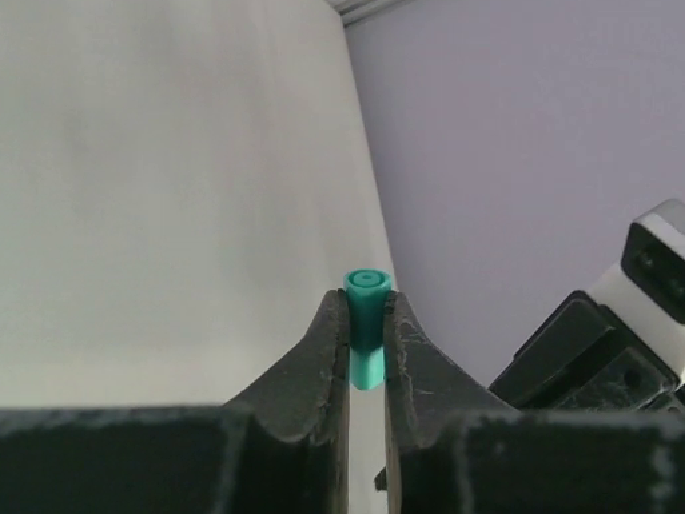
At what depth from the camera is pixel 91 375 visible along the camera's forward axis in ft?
1.077

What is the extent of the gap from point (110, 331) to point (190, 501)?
340mm

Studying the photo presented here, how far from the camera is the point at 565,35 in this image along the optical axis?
2.446 ft

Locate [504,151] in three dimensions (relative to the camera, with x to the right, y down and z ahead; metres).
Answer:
(0.223, -0.146, 0.775)

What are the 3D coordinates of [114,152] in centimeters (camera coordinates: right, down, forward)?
(-14.9, -6.9, 38.3)

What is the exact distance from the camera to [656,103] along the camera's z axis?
693mm

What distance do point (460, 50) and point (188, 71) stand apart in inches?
18.43

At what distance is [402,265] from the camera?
829 mm

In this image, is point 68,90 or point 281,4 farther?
point 281,4

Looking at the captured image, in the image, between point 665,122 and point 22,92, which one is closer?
point 22,92

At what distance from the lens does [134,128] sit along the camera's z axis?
1.326ft

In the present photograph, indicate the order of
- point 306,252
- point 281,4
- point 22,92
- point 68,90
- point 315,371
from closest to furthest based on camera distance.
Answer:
point 315,371 < point 22,92 < point 68,90 < point 306,252 < point 281,4

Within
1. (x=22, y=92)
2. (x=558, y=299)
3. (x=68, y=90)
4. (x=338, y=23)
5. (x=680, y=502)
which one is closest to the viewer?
(x=680, y=502)

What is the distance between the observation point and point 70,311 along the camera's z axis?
1.068 ft

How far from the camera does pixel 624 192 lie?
70.6 centimetres

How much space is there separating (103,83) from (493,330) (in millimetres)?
569

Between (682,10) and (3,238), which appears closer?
(3,238)

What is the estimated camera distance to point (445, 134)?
812 mm

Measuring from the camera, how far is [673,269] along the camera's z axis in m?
0.231

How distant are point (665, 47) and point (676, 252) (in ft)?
1.974

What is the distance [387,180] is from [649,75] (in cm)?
37.5

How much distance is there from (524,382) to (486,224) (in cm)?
55.0

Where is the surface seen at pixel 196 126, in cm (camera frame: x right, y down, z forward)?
(-11.7, -10.6, 46.8)
